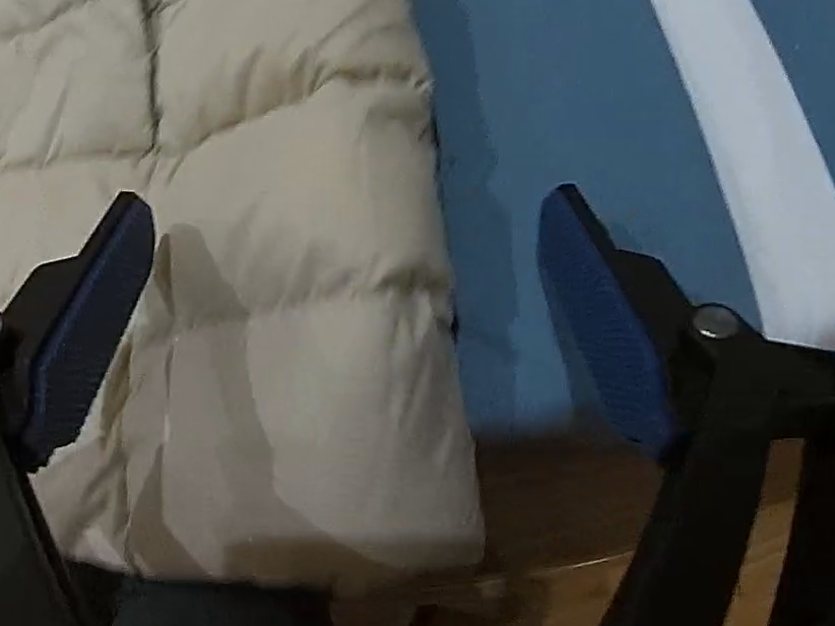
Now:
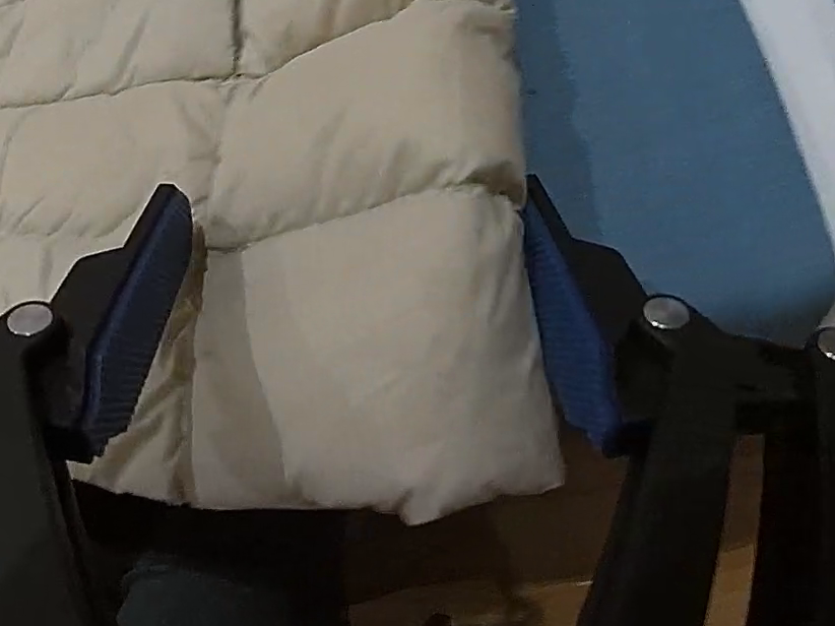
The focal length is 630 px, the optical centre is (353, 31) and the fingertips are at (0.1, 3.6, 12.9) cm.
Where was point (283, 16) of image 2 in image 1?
[198, 92]
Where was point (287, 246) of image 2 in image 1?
[208, 340]
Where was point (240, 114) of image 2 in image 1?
[159, 196]
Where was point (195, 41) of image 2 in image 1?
[115, 113]
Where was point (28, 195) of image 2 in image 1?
out of view
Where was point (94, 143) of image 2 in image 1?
[27, 219]
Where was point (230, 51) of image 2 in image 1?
[147, 126]
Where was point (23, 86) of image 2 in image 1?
out of view
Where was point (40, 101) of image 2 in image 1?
out of view
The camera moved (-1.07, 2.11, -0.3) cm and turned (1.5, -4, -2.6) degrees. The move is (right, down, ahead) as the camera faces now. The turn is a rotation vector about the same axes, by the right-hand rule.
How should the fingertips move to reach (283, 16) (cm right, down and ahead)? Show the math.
Match in image 1: (198, 92)
Lens distortion: small
Without the rotation = (198, 92) rotated by (-1.5, 4, 2.6) degrees = (241, 102)
Disparity in y = 102 - 16 = 86 px
Pixels from centre = 102 - 31 = 71 px
Depth = (focal length × move down - pixels from centre × move ahead) / disparity = (630 × 2.11 - 71 × (-0.3)) / 86 = (1329.3 - (-21.3)) / 86 = 1350.6 / 86 = 15.7 cm
Right of the camera = (x - centre x) × depth / focal length = (283 - 353) × 15.7 / 630 = -1.7 cm
Down from the camera = (y - centre y) × depth / focal length = (16 - 31) × 15.7 / 630 = -0.4 cm
From the fingertips = (right, down, depth) - fingertips = (-1.7, -0.4, 15.7) - (0.1, 3.6, 12.9) = (-1.8, -4.0, 2.8) cm
If I closed now, would that point be between the fingertips? no
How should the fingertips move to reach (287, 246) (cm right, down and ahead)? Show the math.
Match in image 1: (208, 340)
Lens distortion: too large to triangulate
Depth ≈ 11.0 cm
Right of the camera ≈ -1.2 cm
Down from the camera ≈ 3.9 cm
From the fingertips = (right, down, depth) - fingertips = (-1.2, 3.9, 11.0) - (0.1, 3.6, 12.9) = (-1.3, 0.3, -1.9) cm
If I closed now, would that point be between the fingertips? yes
